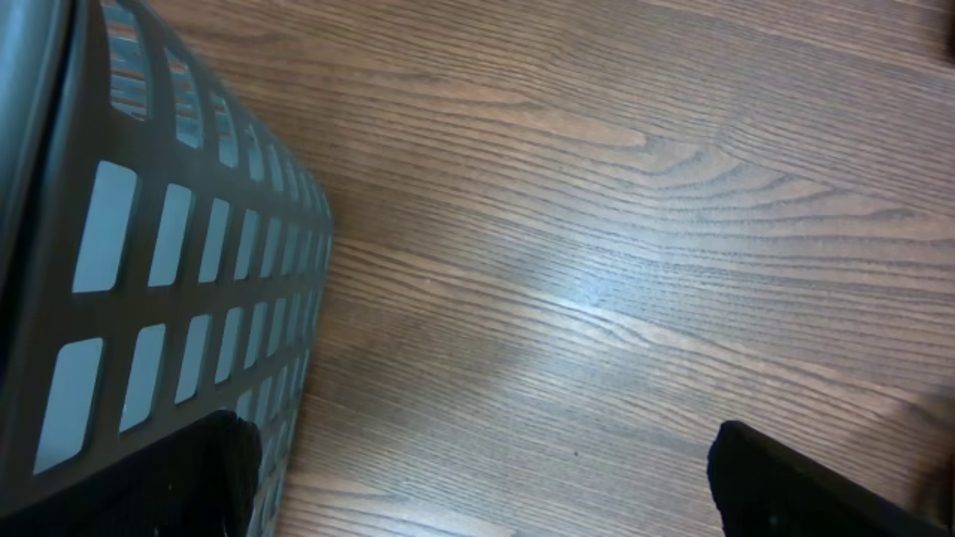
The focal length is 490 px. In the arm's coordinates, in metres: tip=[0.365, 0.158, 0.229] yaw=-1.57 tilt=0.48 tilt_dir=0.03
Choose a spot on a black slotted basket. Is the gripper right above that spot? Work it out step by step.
Black slotted basket: pixel (167, 221)
Spot straight below the gripper: (484, 329)
Offset right in the image ≈ -0.077 m
Offset up in the image ≈ 0.046 m
Image right, in the arm's axes = (cos(yaw), sin(yaw)) = (cos(-1.57), sin(-1.57)) = (0.001, -1.000)
Image up, in the arm's axes = (-sin(yaw), cos(yaw)) = (1.000, 0.001)
Move = offset right × image right + offset up × image up = -0.077 × (0.001, -1.000) + 0.046 × (1.000, 0.001) = (0.046, 0.077) m
New position = tip + move = (0.365, 0.158) + (0.046, 0.077) = (0.411, 0.235) m
Distance to move = √(0.046² + 0.077²) = 0.090 m
Lined up (within 0.02 m)? 0.090 ≥ 0.02, so no
